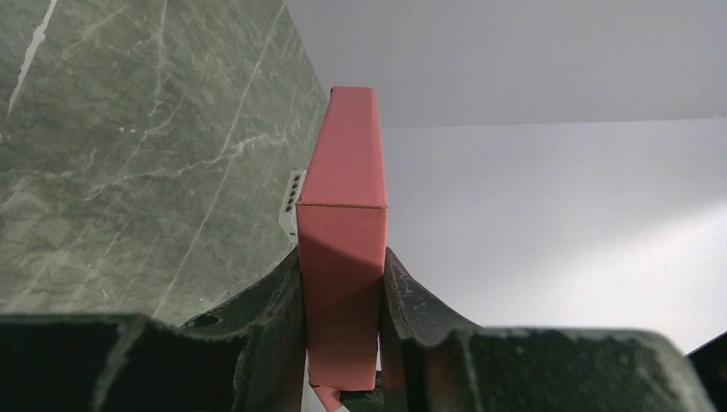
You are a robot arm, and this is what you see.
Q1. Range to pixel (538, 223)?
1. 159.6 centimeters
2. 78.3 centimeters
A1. 2. 78.3 centimeters

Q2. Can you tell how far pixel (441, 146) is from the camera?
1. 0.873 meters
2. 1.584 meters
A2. 1. 0.873 meters

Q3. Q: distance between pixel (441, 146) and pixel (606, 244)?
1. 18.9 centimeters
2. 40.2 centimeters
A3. 2. 40.2 centimeters

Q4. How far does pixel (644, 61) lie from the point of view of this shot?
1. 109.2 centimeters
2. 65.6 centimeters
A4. 2. 65.6 centimeters

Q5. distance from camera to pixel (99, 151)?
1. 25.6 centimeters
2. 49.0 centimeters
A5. 1. 25.6 centimeters

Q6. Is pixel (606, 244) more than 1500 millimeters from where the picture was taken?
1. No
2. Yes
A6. 1. No

